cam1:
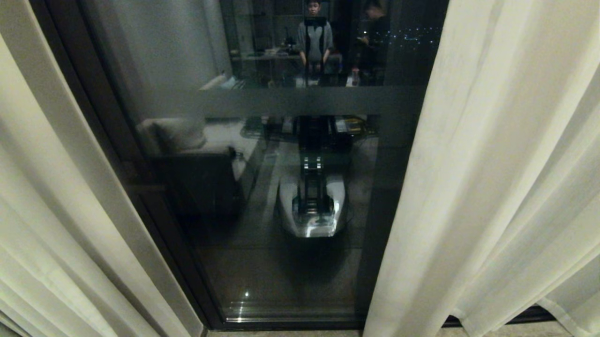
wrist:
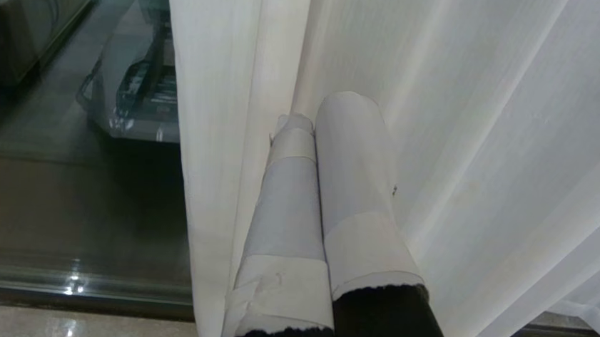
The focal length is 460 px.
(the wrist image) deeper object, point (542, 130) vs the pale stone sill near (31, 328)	The pale stone sill near (31, 328)
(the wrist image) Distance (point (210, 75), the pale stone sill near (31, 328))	99 cm
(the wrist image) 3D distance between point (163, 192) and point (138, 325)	46 cm
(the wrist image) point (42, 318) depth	114 cm
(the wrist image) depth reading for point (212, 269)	77 cm
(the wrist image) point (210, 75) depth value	50 cm
